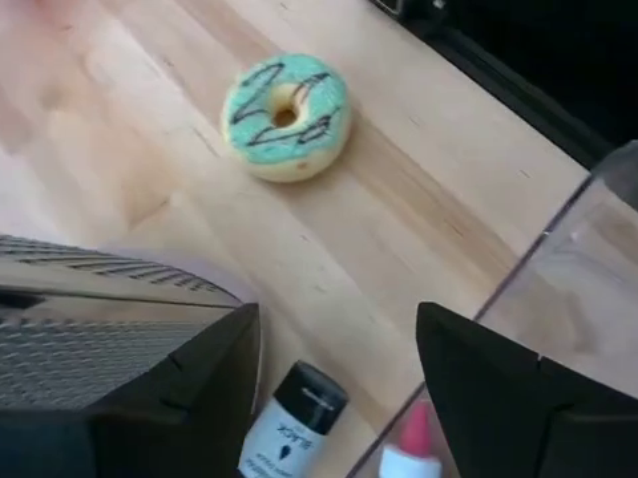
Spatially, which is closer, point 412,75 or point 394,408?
point 394,408

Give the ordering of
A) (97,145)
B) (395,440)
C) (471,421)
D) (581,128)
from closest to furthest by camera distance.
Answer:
(471,421) → (395,440) → (581,128) → (97,145)

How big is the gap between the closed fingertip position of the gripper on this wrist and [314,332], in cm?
14.5

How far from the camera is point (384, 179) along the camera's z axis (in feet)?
0.878

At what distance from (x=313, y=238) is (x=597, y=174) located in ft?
0.544

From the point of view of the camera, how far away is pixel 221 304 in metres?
0.233

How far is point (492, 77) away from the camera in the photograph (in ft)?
0.893

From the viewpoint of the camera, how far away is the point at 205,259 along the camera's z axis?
0.897 ft

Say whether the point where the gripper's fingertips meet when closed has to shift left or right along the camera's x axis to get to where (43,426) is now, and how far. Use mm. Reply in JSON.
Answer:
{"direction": "left", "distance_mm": 28}

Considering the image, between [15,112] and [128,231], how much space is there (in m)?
0.155

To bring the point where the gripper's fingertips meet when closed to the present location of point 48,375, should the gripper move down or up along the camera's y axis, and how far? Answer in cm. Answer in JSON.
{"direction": "down", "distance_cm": 2.3}

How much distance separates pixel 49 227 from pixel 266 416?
210mm

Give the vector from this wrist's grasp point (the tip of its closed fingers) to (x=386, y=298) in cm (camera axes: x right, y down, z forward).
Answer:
(3.3, 1.4, 13.9)

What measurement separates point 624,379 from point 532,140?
138 millimetres

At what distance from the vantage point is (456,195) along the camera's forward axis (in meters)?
0.258

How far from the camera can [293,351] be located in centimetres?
25.0

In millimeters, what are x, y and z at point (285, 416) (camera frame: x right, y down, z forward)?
(-17, 88, 212)

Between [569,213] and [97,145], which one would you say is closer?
[569,213]

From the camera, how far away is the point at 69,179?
307 millimetres

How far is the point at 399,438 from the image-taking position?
228 mm

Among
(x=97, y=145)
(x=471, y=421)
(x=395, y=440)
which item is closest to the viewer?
(x=471, y=421)

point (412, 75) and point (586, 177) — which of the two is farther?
point (412, 75)

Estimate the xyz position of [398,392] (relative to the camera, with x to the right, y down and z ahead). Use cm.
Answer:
(4.3, 8.4, 23.5)

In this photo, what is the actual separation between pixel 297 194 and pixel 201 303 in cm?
9.6

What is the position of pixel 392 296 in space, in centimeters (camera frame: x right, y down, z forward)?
(4.2, 3.3, 24.9)

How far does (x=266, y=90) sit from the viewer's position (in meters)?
0.264

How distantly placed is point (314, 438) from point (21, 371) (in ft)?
0.445
